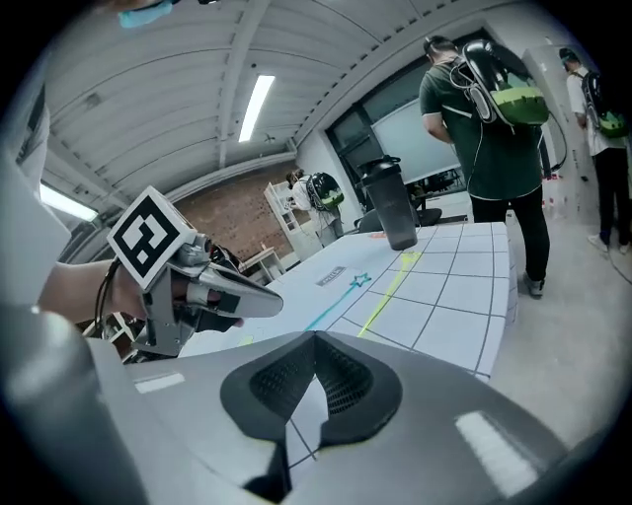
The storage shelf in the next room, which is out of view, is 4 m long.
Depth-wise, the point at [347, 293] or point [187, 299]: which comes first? point [187, 299]
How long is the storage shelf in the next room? 4 m
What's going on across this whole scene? In a bright indoor room with a ribbed pale ceiling, a white table holds a dark lidded cup, and a hand on the left is using a device with a marker cube on it. Several people with black and green backpacks are standing further back. The camera's own grey gripper fills the bottom of the view.
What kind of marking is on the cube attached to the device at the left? A black and white square marker pattern
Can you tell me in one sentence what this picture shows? A wide, fisheye view from a gripper shows a white table with a dark cup on it, another hand-held device to the left, and people wearing backpacks in the room.
